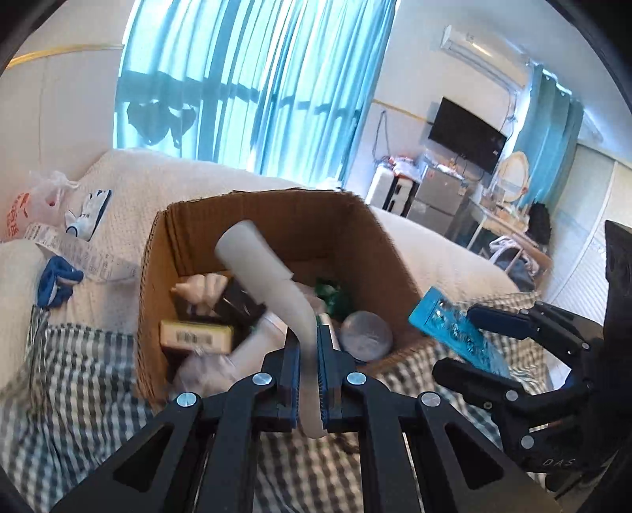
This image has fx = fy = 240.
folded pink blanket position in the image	Folded pink blanket not found
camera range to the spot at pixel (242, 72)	1.29 m
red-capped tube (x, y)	Red-capped tube not found
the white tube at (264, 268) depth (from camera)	0.11 m
